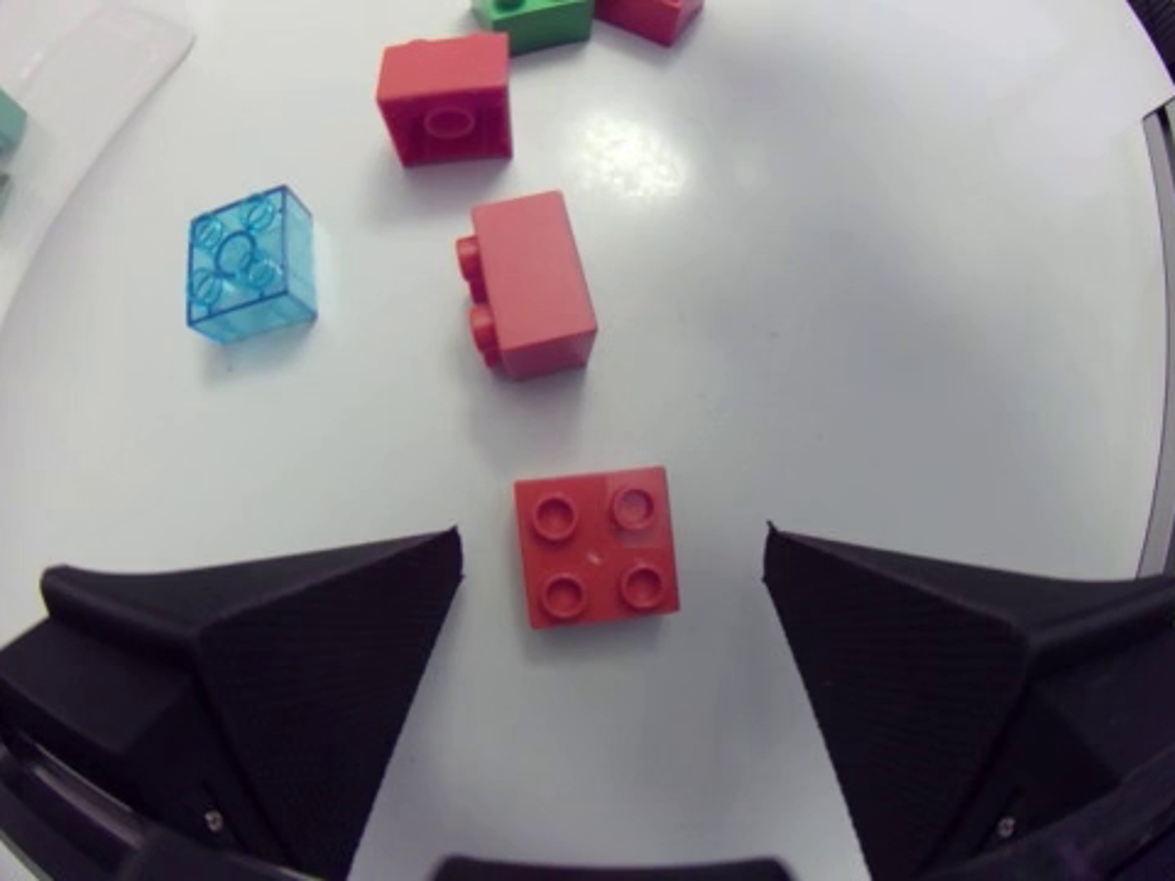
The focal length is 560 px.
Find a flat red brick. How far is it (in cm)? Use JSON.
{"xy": [593, 544], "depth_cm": 11.0}
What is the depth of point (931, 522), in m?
0.138
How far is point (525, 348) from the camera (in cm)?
10.5
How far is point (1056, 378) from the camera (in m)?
0.152
